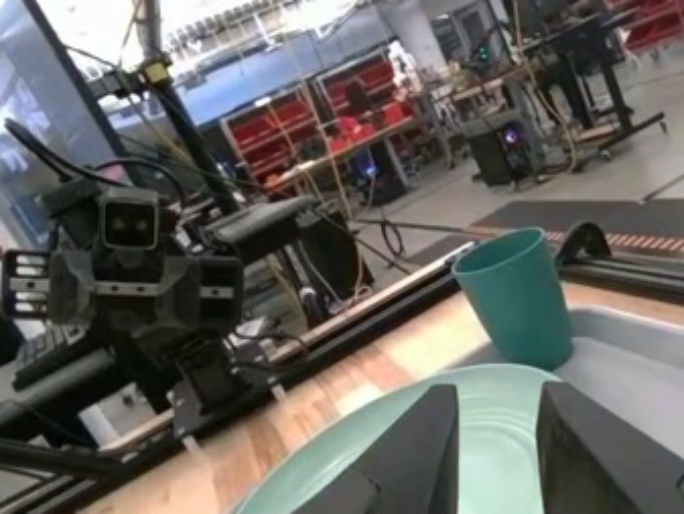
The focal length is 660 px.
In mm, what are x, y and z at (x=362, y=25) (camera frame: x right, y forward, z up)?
(194, 5667, 1944)

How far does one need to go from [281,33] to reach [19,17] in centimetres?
453.0

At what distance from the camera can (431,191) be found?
18.221 feet

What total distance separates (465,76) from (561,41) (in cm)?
82.9

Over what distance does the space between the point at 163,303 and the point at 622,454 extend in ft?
1.780

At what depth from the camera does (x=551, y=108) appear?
5026 millimetres

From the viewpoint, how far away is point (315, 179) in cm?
555.2

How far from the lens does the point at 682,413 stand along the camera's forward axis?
38.4 centimetres

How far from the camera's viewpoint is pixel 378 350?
2.643 ft

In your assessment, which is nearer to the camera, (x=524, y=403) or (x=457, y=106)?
(x=524, y=403)

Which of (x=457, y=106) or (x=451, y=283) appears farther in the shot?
(x=457, y=106)

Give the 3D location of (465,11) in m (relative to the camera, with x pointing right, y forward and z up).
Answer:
(1.041, 5.457, 2.033)

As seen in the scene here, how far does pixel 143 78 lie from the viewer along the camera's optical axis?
2145 millimetres

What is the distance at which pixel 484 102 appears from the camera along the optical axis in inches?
216.02

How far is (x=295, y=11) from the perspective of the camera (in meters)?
5.463

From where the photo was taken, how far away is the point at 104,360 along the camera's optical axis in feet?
4.378

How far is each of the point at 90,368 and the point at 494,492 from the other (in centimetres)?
110.1

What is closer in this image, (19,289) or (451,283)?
(19,289)

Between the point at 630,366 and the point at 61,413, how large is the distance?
1.178 meters

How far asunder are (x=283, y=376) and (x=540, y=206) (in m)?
3.760

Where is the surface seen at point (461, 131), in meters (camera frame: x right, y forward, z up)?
(0.966, 5.203, 1.000)

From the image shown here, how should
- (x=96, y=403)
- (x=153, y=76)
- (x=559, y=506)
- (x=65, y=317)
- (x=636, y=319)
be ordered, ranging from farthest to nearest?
(x=153, y=76) > (x=96, y=403) > (x=65, y=317) > (x=636, y=319) > (x=559, y=506)

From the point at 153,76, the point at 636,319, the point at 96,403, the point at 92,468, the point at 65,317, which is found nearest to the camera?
the point at 636,319
